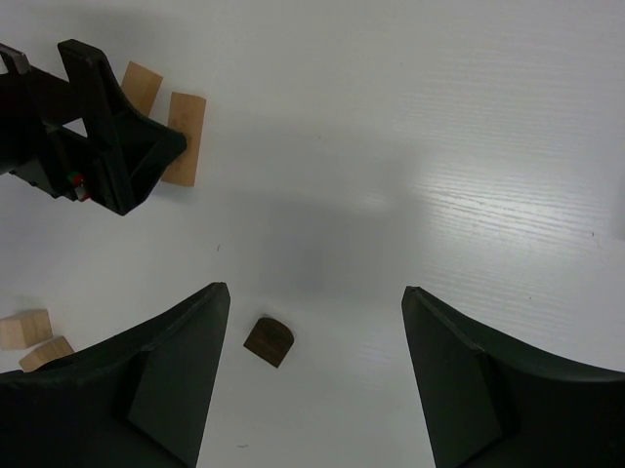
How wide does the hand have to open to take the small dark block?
My estimate is 1.4 inches.

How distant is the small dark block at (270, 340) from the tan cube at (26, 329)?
Roughly 9.5 inches.

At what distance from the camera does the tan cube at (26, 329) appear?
14.3 inches or so.

